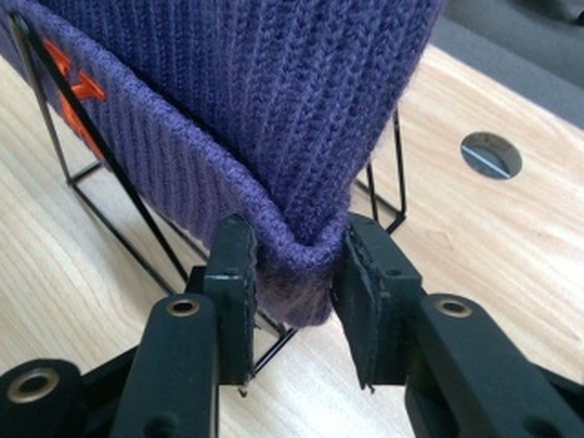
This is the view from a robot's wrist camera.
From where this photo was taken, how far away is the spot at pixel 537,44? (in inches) around 54.0 in
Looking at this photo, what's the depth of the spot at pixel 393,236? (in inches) around 11.3 in
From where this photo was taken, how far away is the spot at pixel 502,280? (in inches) around 11.0 in
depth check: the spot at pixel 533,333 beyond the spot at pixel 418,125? no
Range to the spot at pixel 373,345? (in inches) around 2.9 in
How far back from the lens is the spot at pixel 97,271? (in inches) around 9.8 in
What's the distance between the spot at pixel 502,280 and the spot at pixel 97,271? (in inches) around 10.7 in
